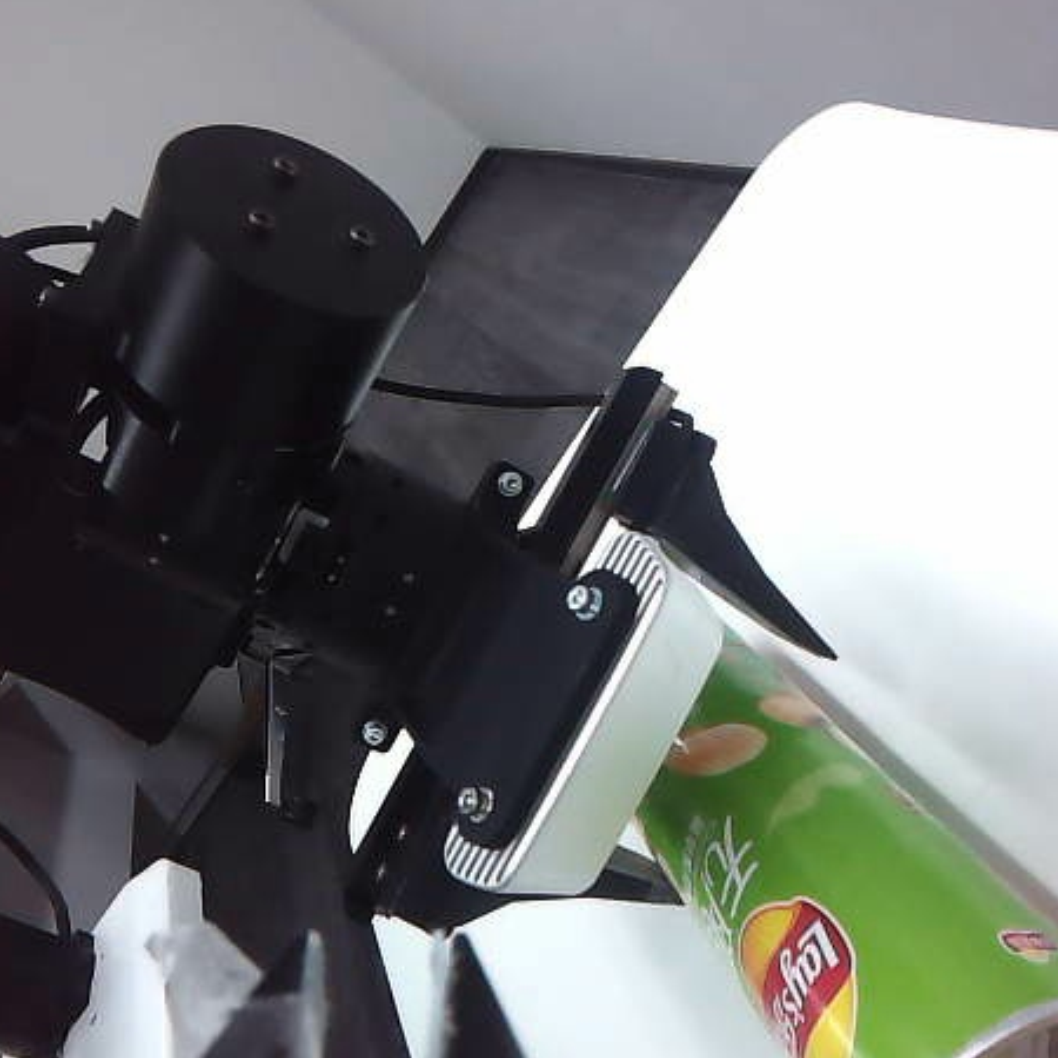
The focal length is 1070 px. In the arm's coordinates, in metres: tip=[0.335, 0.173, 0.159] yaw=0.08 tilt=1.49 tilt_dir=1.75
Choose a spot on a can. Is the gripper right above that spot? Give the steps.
Can: at (899, 969)
Spot straight below the gripper: right of the image
Offset right in the image ≈ -0.023 m
Offset up in the image ≈ 0.060 m
Image right, in the arm's axes = (cos(yaw), sin(yaw)) = (cos(0.08), sin(0.08)) = (0.997, 0.080)
Image up, in the arm's axes = (-sin(yaw), cos(yaw)) = (-0.080, 0.997)
Move = offset right * image right + offset up * image up = -0.023 * (0.997, 0.080) + 0.060 * (-0.080, 0.997) = (-0.028, 0.058) m
Target = tip + move = (0.335, 0.173) + (-0.028, 0.058) = (0.307, 0.231) m
Length of the move = sqrt((-0.028)^2 + 0.058^2) = 0.064 m
Lined up (within 0.02 m)? 0.064 >= 0.02, so no
